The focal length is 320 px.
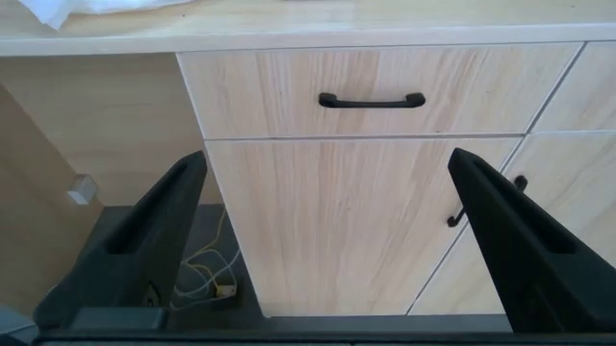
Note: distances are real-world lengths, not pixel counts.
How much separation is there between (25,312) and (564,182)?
1.512 m

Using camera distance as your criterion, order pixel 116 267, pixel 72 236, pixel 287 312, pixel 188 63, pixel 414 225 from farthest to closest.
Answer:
pixel 72 236, pixel 287 312, pixel 414 225, pixel 188 63, pixel 116 267

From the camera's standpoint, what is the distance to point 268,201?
0.594 meters

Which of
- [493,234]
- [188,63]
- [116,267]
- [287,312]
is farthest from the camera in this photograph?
[287,312]

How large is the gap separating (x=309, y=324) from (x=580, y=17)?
40.05 inches

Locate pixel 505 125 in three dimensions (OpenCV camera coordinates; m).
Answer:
(0.297, -0.074, 0.469)

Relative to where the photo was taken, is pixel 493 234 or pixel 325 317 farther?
pixel 325 317

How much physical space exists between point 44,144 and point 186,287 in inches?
27.19

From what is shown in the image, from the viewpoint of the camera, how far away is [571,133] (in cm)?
49.7

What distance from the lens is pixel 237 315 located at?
1093 mm

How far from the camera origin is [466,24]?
361mm

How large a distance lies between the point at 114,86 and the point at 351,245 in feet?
2.717

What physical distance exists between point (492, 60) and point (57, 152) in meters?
1.344

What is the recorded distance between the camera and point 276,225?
0.655m

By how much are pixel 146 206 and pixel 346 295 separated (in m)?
0.928

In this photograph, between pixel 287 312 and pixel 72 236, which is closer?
pixel 287 312

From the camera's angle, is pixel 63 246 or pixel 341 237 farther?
pixel 63 246

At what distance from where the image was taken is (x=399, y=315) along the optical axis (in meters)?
1.063

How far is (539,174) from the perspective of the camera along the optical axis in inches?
22.83

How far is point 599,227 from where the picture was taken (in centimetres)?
68.1

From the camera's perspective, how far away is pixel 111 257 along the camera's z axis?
7.4 cm

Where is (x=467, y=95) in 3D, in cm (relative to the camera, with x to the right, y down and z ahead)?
(21.4, -10.5, 41.8)

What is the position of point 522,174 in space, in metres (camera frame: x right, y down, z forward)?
(0.394, -0.001, 0.574)
